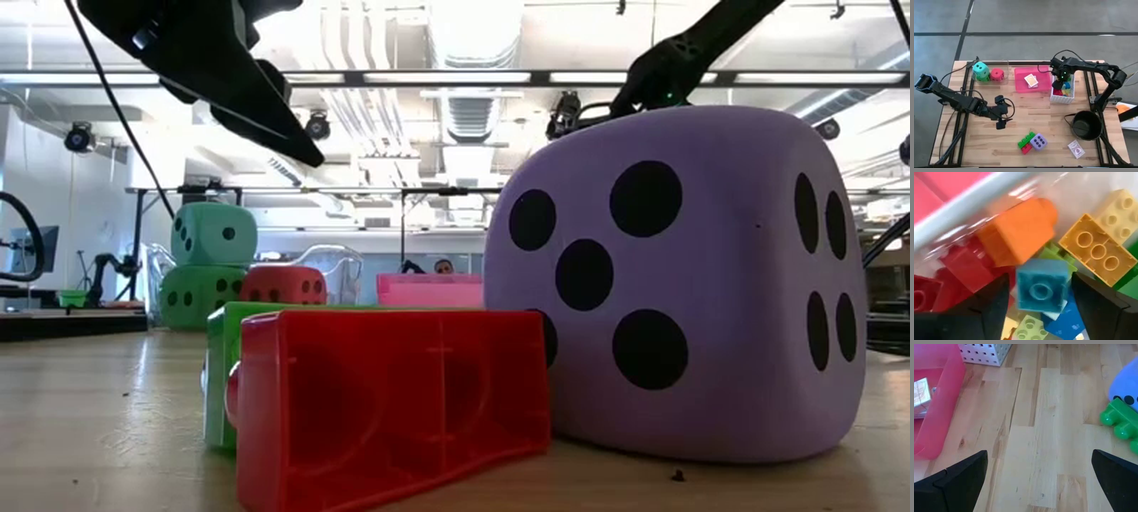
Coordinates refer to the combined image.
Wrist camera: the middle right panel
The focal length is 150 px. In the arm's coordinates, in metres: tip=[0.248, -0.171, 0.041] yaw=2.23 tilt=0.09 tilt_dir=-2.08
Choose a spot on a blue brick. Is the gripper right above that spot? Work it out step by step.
Blue brick: at (1042, 290)
Going straight down, the gripper lands at: (1044, 281)
Error right in the image ~ -0.002 m
Error up in the image ~ -0.003 m
Image right, in the arm's axes = (cos(yaw), sin(yaw)) = (cos(2.23), sin(2.23)) = (-0.612, 0.790)
Image up, in the arm's axes = (-sin(yaw), cos(yaw)) = (-0.790, -0.612)
Move = error right * image right + error up * image up = -0.002 * (-0.612, 0.790) + (-0.003) * (-0.790, -0.612) = (0.004, 0.000) m
New position = tip + move = (0.248, -0.171) + (0.004, 0.000) = (0.252, -0.171) m
Length of the move = sqrt(0.004**2 + 0.000**2) = 0.004 m
Lined up (within 0.02 m)? 0.004 < 0.02, so yes
